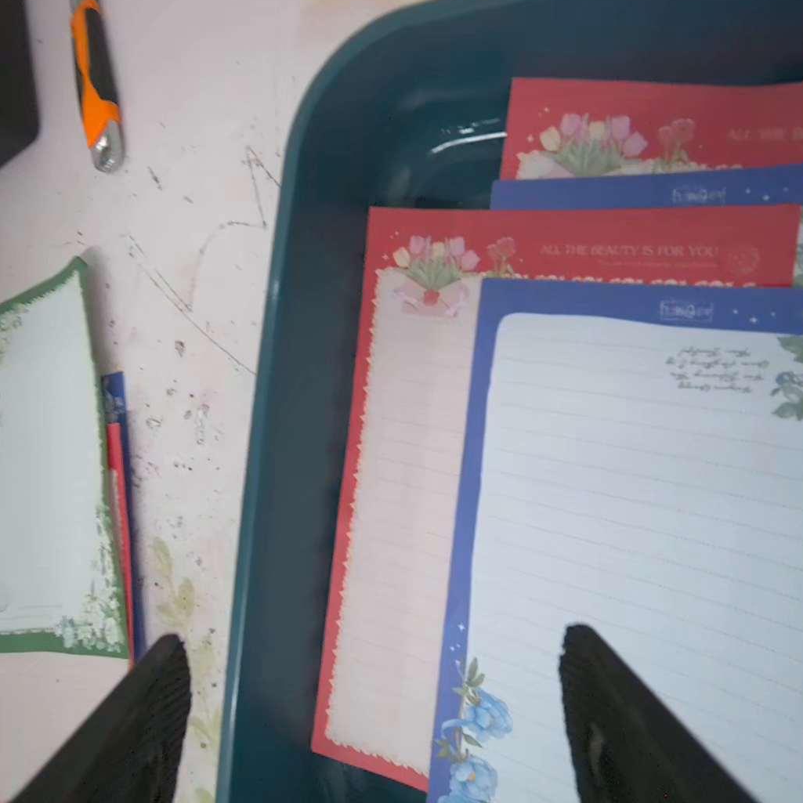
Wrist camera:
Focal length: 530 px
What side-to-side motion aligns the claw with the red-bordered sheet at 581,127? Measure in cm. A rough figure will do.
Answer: Right by 9 cm.
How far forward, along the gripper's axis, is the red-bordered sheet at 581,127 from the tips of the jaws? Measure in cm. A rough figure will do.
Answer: ~18 cm.
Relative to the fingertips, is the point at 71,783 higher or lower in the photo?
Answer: Lower.
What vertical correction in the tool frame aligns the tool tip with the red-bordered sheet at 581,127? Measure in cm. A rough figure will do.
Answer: Up by 7 cm.
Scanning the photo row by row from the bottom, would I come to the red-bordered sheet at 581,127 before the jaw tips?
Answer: No.
